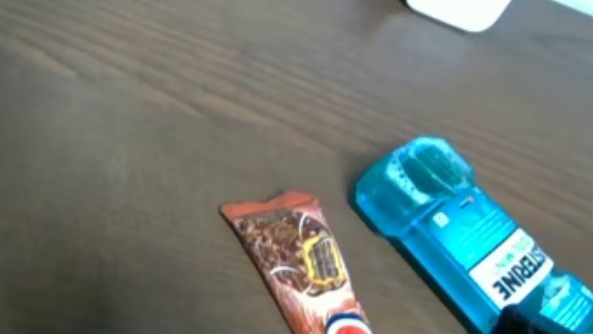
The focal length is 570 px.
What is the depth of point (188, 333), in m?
0.238
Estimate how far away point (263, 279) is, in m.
0.266
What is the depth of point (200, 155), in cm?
30.3
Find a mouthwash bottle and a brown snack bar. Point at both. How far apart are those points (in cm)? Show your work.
Mouthwash bottle: at (486, 267), depth ≈ 27.7 cm
Brown snack bar: at (282, 228), depth ≈ 26.7 cm
Difference across the image ≈ 10.4 cm
Depth difference = 27.7 - 26.7 = 1.0 cm
Straight-line distance = sqrt(difference across the image^2 + depth difference^2) = sqrt(10.4^2 + 1.0^2) = 10.4 cm
